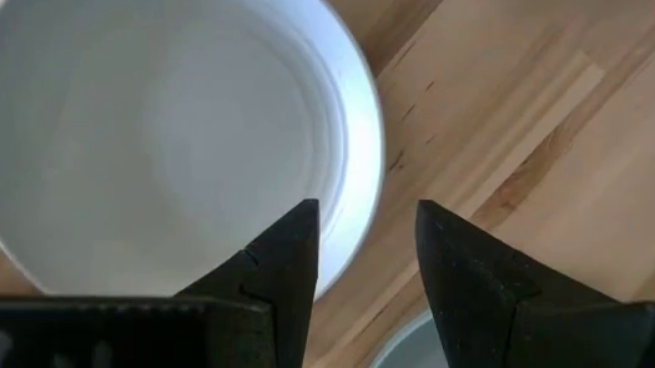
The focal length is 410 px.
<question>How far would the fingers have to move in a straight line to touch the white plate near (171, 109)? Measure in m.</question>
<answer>0.14 m</answer>
